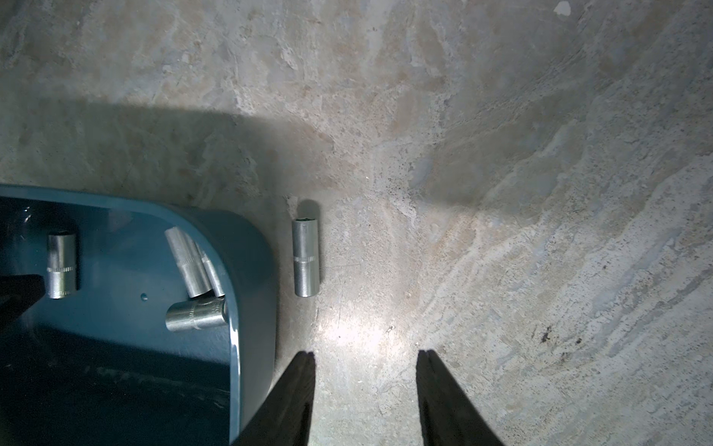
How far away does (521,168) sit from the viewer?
152 mm

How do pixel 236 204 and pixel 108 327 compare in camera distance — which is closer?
pixel 236 204

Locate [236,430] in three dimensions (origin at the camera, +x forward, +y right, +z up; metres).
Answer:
(0.125, -0.058, -0.093)

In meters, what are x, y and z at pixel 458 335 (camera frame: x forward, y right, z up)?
(0.172, 0.069, -0.070)

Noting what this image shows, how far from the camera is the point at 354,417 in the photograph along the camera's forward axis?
0.192 metres

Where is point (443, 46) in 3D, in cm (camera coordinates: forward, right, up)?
(14.8, 5.1, 9.7)

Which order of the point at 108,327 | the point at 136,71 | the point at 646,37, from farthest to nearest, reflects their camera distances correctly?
the point at 108,327 > the point at 136,71 > the point at 646,37

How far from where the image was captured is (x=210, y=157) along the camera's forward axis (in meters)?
0.177

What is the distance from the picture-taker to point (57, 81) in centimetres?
18.3

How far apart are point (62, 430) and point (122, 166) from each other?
17.0cm

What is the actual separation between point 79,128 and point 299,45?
0.566 ft

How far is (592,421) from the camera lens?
0.168 m

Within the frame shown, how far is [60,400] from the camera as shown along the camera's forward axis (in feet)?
0.639

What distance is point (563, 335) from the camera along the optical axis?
6.39 inches

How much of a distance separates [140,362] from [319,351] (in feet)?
0.486

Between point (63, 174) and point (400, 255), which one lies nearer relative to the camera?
point (400, 255)

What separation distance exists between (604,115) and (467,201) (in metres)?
0.086

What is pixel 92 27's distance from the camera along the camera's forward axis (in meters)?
0.173

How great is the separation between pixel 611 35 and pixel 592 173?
0.070m

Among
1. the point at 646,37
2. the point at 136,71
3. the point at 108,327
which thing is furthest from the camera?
the point at 108,327

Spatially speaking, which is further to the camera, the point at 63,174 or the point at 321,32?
the point at 63,174

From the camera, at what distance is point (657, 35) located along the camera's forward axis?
134 mm

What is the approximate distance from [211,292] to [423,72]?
0.197 metres
